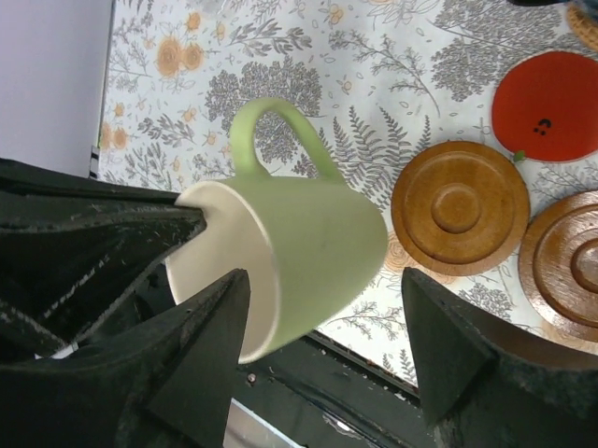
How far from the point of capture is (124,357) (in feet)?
0.237

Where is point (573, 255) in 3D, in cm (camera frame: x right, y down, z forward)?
(19.9, 2.3, 27.7)

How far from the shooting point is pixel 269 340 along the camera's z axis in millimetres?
161

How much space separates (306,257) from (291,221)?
16 mm

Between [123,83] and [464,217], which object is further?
[123,83]

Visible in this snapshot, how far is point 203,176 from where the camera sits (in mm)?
491

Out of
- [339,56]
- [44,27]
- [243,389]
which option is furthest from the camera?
[44,27]

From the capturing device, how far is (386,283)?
1.215 ft

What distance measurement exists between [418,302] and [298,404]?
366 millimetres

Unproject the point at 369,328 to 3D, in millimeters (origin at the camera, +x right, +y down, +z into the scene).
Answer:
(68, 100, 384)

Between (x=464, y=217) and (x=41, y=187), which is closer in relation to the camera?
(x=41, y=187)

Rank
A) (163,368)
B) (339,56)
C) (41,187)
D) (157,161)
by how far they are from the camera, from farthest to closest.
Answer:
(157,161) > (339,56) > (41,187) > (163,368)

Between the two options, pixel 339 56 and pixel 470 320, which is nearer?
pixel 470 320

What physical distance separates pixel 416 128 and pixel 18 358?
306 mm

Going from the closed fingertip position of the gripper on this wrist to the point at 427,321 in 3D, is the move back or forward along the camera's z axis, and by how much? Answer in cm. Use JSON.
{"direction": "back", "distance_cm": 4.0}

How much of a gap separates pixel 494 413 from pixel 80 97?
2.366 feet

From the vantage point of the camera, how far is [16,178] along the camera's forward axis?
5.83 inches

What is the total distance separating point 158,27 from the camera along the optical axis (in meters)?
0.507

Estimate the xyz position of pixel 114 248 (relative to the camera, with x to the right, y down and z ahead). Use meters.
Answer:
(-0.078, 0.011, 0.176)

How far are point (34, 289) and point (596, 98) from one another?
343 mm

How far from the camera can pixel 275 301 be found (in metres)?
0.163

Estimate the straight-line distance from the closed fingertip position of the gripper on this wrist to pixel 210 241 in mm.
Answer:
78

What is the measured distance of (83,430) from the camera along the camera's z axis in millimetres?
57

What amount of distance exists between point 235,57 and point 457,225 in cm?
29.4

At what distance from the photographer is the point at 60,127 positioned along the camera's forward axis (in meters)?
0.637

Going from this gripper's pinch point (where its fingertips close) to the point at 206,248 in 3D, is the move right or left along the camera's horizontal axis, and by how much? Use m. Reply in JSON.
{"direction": "left", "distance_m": 0.056}

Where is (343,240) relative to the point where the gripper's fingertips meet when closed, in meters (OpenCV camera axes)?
(0.011, -0.012, 0.038)
